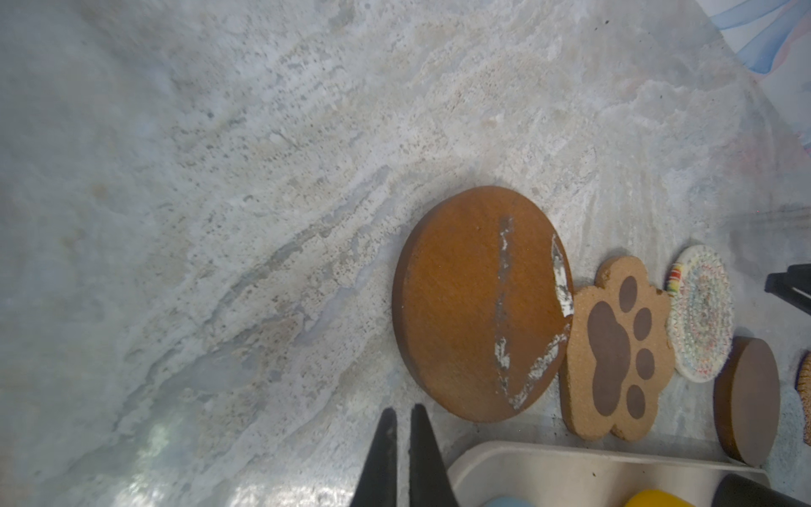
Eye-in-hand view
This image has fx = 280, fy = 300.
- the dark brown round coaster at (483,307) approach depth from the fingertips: 5.3 centimeters.
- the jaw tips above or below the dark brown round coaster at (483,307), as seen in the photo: Below.
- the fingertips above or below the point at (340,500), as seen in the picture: Above.
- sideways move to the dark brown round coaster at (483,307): Right by 4.2 centimeters.
